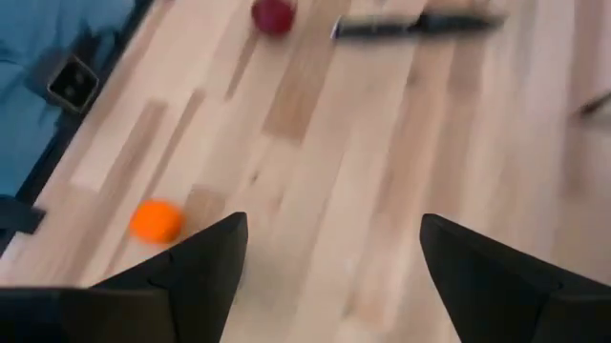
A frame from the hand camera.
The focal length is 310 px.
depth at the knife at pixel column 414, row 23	35.7 cm.
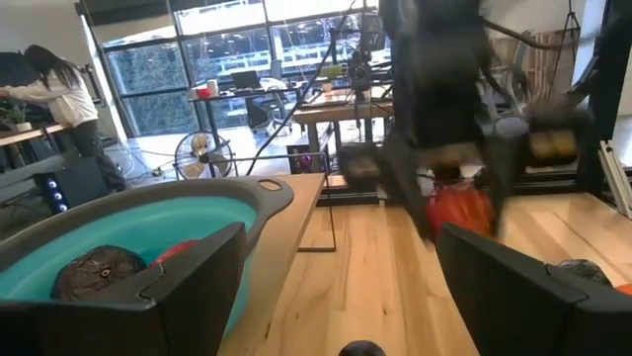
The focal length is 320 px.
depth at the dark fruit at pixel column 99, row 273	23.6 cm.
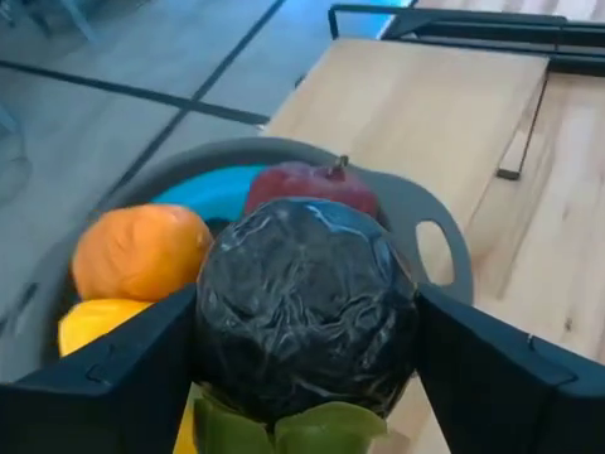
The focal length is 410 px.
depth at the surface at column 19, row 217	198.0 cm.
